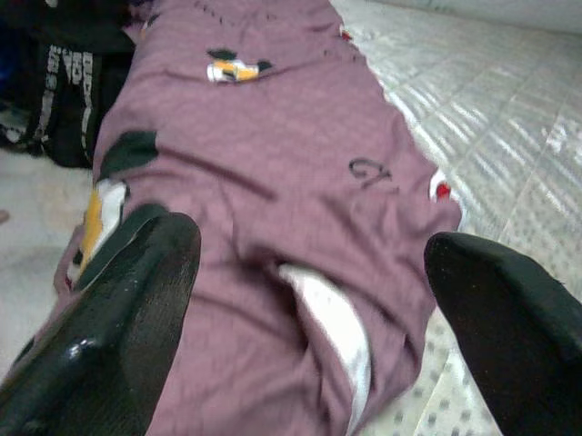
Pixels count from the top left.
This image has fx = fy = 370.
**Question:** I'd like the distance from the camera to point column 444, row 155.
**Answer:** Estimated at 0.571 m.

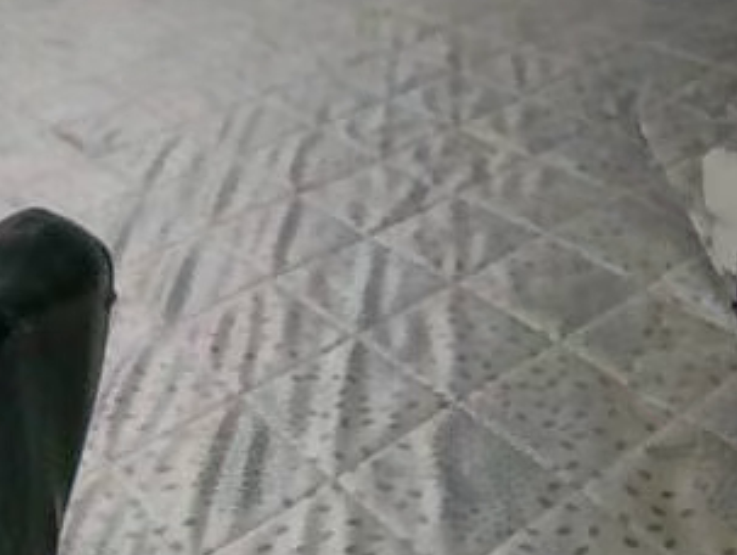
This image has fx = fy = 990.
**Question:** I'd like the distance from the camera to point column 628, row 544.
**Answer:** Estimated at 0.555 m.

